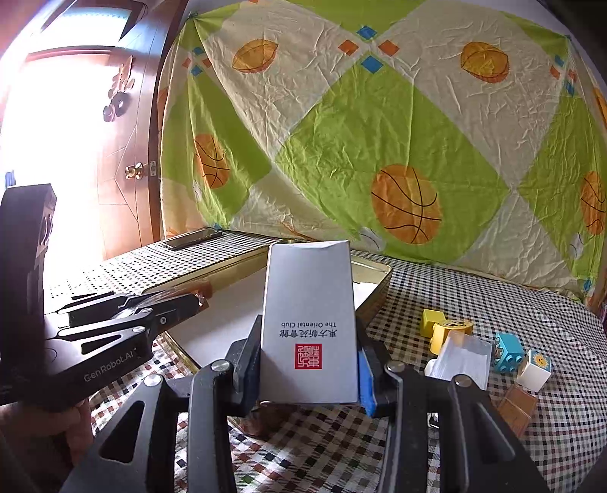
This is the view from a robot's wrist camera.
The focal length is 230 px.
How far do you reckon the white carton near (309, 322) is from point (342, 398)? roughly 3.5 centimetres
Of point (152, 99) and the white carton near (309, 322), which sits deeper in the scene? point (152, 99)
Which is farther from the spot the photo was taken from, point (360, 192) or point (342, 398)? point (360, 192)
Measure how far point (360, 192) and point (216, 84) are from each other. roughly 52.6 centimetres
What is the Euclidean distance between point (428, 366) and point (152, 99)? roughly 100.4 centimetres
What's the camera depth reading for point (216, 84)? roughly 49.6 centimetres
